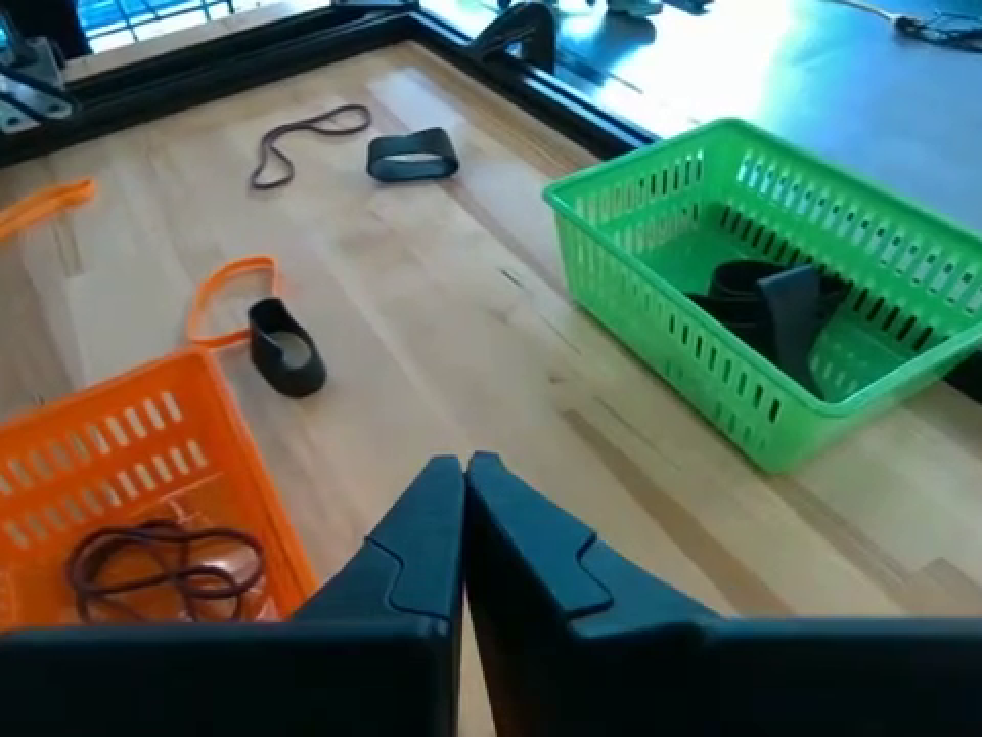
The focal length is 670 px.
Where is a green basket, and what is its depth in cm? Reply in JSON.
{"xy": [712, 197], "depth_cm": 33.3}
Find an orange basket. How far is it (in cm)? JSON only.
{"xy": [131, 453], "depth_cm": 25.0}
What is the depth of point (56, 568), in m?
0.25
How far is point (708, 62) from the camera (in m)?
2.38
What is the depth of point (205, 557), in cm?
24.3
